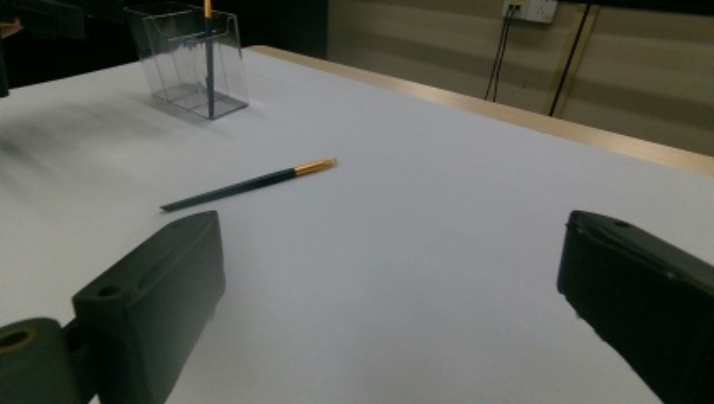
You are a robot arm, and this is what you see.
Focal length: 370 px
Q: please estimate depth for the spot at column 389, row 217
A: Approximately 27.9 cm.
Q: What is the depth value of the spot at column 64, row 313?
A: Approximately 20.6 cm.
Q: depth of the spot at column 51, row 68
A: Approximately 74.5 cm.
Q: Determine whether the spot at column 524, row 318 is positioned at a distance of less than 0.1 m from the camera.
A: No.
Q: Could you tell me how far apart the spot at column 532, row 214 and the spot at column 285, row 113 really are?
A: Approximately 28.4 cm.
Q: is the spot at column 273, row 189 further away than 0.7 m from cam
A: No.
